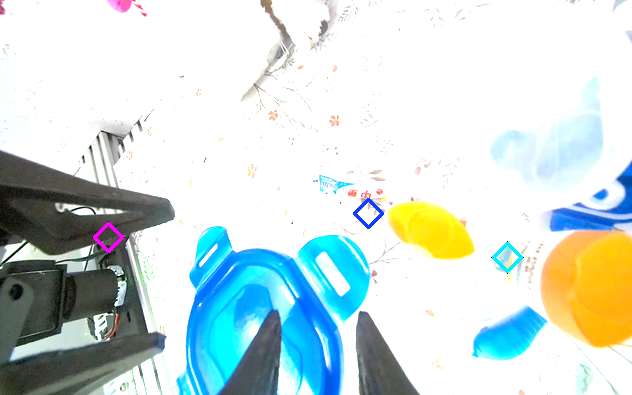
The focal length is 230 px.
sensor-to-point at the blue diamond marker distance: 0.242 meters.
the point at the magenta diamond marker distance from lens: 0.136 meters.
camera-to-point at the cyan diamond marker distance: 0.144 meters.
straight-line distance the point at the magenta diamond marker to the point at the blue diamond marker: 0.207 meters.
